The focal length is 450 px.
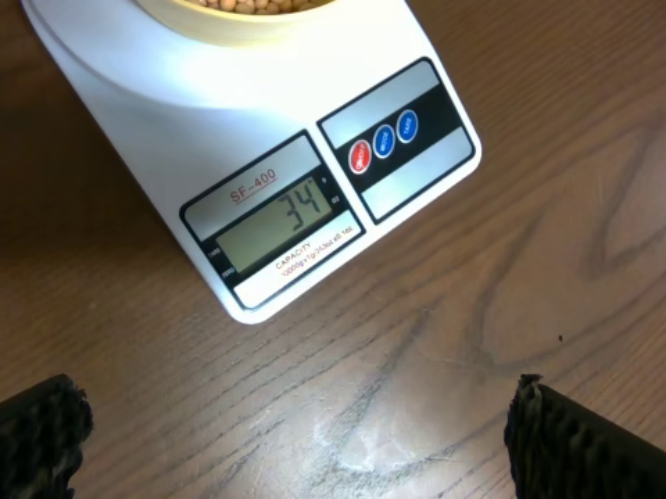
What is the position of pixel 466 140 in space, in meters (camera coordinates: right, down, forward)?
(0.066, -0.054, 0.227)

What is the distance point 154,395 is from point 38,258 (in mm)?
78

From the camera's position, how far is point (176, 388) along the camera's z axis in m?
0.198

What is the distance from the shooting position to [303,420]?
0.701 ft

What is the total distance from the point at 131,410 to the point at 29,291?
0.067 metres

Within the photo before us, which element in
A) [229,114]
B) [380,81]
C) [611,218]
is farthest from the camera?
[611,218]

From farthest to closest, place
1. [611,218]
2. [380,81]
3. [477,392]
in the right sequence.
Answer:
[611,218], [477,392], [380,81]

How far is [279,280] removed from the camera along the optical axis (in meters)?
0.196

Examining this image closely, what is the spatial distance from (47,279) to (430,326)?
182 mm

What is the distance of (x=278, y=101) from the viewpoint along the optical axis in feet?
0.632

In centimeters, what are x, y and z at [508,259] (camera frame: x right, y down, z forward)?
(9.4, 0.6, 25.1)

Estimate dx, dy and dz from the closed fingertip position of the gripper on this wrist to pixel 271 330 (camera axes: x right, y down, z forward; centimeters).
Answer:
(-2.2, 0.5, 11.7)

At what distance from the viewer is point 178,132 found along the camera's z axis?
180mm

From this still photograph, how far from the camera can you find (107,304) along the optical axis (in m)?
0.191

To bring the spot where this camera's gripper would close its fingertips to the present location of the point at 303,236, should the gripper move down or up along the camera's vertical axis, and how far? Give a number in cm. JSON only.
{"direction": "up", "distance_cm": 4.0}

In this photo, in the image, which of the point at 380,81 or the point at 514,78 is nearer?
the point at 380,81

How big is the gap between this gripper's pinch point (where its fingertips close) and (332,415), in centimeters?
13.2

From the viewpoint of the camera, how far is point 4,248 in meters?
0.180

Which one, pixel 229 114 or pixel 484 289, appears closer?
pixel 229 114

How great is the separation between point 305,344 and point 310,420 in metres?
0.036

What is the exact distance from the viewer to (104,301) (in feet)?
0.626

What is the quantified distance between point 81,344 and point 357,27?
0.187 m

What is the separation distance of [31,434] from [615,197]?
0.988 feet

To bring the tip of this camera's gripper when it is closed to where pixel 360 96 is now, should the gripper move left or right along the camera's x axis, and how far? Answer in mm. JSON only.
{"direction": "right", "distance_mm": 19}

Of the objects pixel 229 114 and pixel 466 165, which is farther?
pixel 466 165

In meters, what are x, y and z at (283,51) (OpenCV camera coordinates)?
(-0.021, -0.082, 0.186)

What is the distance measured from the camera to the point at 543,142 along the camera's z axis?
0.857ft
